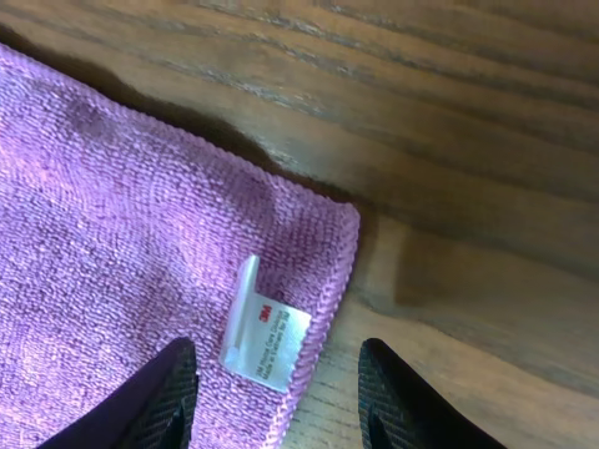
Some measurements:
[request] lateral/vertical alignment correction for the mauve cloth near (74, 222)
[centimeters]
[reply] Left by 6.1 centimetres; up by 2.0 centimetres.
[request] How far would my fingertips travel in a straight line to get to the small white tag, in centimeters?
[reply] 2.0 centimetres.
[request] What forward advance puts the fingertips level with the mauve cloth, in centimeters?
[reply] 3.9 centimetres.
